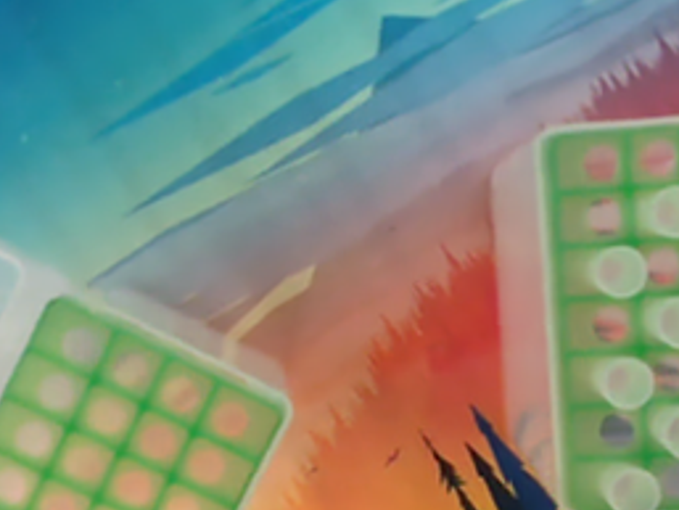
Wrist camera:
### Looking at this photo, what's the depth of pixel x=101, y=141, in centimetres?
50.8 cm

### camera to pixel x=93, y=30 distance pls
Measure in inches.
20.0 in

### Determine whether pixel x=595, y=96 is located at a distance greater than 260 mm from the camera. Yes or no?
yes

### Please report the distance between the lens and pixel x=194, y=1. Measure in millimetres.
508 mm

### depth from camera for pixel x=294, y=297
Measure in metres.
0.511 m

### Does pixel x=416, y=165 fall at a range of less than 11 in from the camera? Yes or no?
no

